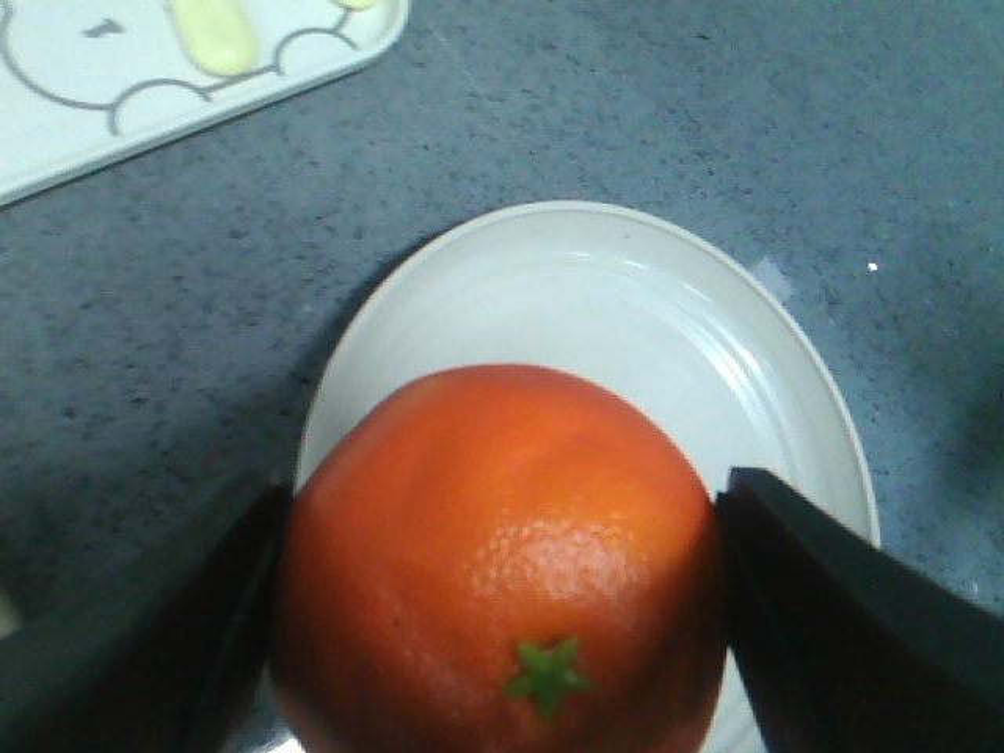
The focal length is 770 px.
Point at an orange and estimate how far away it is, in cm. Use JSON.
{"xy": [499, 563], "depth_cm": 8.8}
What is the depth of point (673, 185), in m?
0.319
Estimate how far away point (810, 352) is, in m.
0.283
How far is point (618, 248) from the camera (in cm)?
27.4
